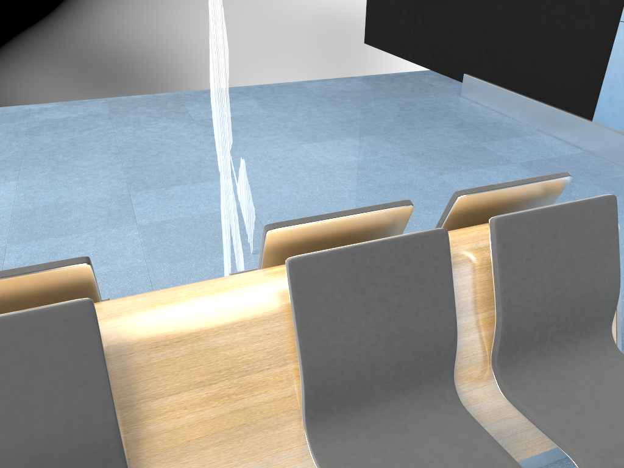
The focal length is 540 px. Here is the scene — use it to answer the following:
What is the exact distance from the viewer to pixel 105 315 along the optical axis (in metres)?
1.36

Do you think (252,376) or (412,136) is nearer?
(252,376)

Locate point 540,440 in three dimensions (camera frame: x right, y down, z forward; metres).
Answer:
(0.80, 0.72, 1.89)

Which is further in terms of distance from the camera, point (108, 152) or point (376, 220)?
point (108, 152)

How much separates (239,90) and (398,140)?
227 centimetres

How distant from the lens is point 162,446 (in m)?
1.41

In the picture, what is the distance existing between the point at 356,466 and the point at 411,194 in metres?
2.62

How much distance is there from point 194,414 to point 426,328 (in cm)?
69

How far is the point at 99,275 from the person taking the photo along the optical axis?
2902 mm

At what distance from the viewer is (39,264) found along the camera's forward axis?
1.36m

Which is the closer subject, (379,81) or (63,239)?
(63,239)

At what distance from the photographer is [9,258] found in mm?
3045

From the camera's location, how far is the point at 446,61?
6836 millimetres

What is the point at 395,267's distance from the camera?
1507 mm

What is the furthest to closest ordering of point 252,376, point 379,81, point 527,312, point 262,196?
point 379,81 → point 262,196 → point 527,312 → point 252,376

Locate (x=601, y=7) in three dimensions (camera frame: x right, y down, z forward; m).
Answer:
(2.50, -1.96, 4.68)

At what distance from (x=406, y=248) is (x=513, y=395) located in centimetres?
61

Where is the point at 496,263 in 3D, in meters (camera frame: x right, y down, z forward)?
(0.56, 0.09, 1.64)

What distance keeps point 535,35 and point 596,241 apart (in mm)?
4371

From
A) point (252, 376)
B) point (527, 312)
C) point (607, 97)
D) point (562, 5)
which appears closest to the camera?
point (252, 376)

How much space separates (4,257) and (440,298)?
8.45 feet

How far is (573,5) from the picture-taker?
194 inches

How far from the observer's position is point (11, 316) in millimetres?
1186
